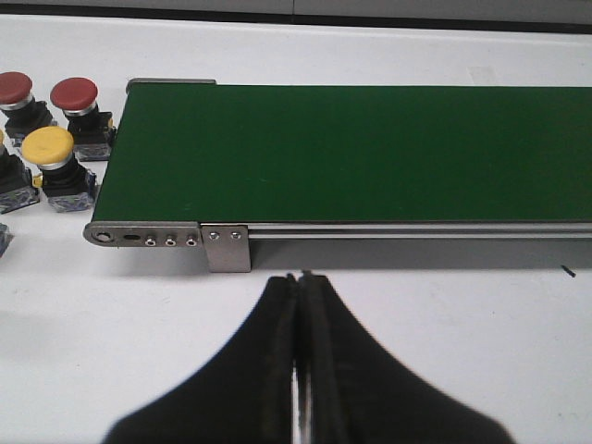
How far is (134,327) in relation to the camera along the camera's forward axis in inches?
13.72

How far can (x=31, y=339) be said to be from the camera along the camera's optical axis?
341 mm

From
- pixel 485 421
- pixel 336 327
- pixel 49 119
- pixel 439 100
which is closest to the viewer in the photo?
pixel 485 421

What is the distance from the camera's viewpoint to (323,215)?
33.1 centimetres

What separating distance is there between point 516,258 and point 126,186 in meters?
0.33

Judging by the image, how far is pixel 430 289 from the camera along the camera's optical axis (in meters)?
0.38

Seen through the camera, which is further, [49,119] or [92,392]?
[49,119]

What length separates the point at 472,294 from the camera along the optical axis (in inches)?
14.73

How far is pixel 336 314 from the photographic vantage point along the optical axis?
0.313 ft

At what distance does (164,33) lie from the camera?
0.56m

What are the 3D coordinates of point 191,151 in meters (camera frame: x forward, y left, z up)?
(0.363, 0.084, 0.040)

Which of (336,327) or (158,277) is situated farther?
(158,277)

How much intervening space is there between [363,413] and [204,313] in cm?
31.1

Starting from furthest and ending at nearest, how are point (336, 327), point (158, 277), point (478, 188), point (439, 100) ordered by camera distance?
point (439, 100)
point (158, 277)
point (478, 188)
point (336, 327)

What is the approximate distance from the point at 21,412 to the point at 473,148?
0.39 m

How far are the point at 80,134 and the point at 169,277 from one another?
6.22 inches

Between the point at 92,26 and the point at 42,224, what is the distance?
294 mm

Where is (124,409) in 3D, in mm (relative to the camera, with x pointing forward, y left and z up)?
(315, 119, -143)

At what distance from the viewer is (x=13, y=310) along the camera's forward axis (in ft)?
1.16

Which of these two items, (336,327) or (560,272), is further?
(560,272)

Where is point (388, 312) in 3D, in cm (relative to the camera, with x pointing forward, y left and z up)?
(36.3, -7.3, -8.8)

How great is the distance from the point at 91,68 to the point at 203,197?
29.0 cm

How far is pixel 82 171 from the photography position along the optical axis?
391 millimetres
